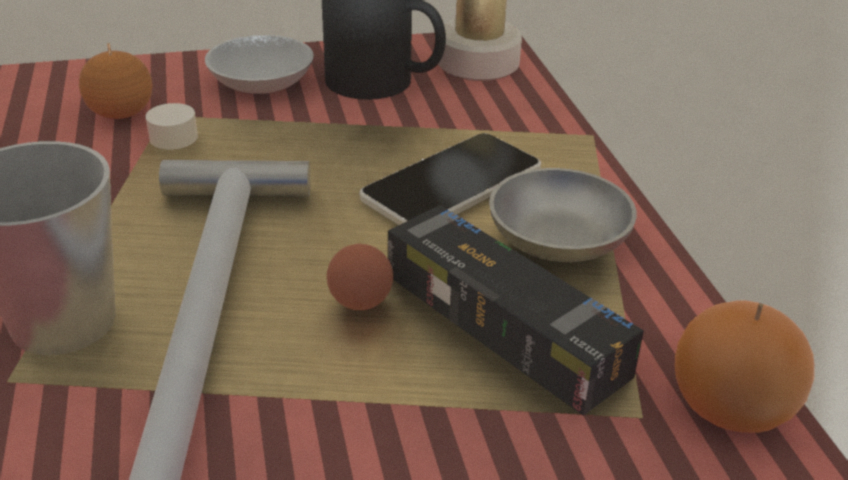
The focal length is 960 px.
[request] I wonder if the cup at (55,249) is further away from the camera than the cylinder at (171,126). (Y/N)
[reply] N.
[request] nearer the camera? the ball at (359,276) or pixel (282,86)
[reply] The ball at (359,276).
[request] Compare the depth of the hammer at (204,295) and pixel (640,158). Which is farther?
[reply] Pixel (640,158).
